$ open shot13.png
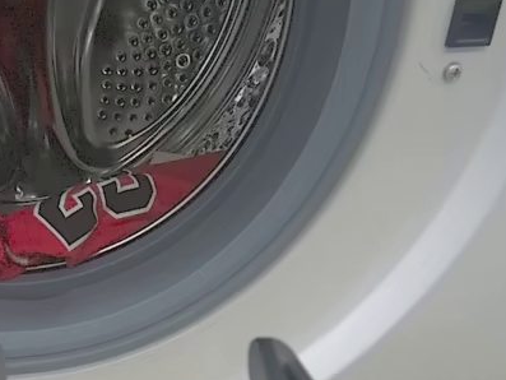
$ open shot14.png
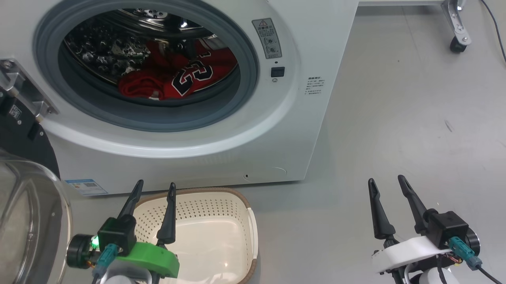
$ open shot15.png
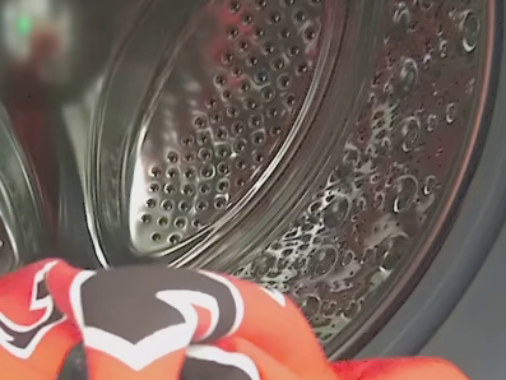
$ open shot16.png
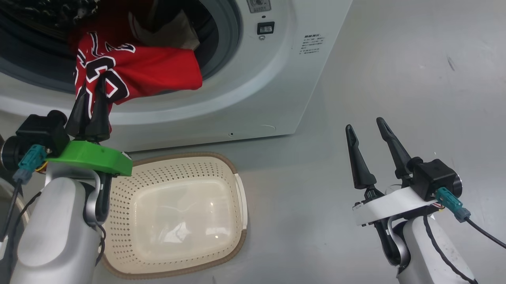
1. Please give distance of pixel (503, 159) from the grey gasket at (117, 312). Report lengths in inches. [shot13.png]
about 7.5 inches
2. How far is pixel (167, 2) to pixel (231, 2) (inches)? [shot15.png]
about 1.6 inches
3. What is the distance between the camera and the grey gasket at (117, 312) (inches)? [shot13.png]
about 11.5 inches
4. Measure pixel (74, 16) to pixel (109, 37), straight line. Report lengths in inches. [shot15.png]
about 1.0 inches
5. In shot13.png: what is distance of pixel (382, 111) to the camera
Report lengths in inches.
about 11.5 inches
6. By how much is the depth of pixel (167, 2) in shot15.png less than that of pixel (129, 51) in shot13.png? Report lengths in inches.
5.8 inches
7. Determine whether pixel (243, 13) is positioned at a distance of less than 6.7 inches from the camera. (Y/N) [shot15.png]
N
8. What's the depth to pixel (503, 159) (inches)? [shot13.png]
about 12.3 inches
